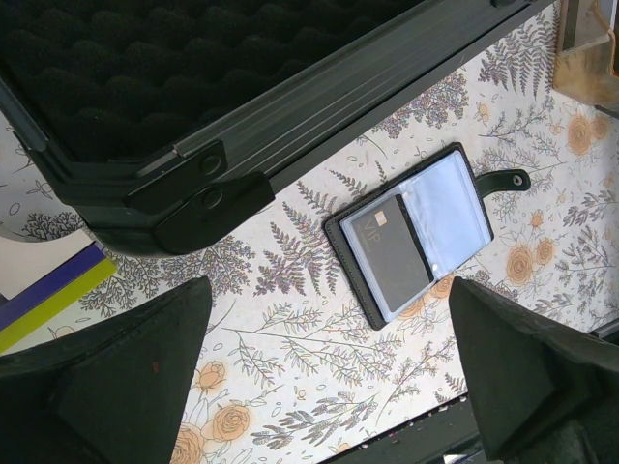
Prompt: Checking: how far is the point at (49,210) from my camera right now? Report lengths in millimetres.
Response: about 252 millimetres

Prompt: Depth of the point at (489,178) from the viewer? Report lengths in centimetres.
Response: about 38.5 centimetres

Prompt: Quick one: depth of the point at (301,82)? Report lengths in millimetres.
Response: about 111 millimetres

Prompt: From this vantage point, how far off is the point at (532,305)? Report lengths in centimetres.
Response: about 42.9 centimetres

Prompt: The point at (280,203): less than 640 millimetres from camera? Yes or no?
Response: yes

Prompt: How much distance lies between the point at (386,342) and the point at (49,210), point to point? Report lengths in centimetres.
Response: about 26.3 centimetres

